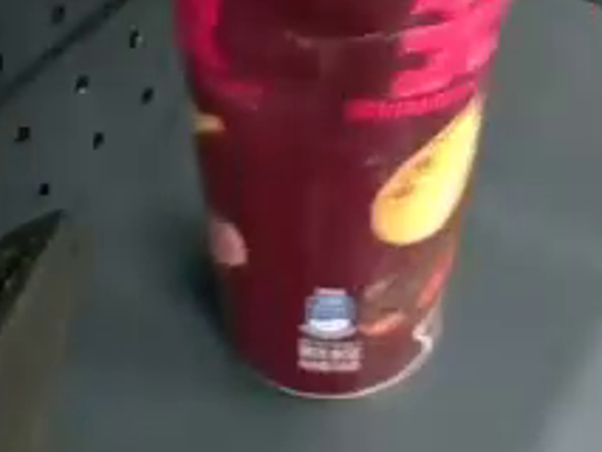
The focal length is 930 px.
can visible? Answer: yes
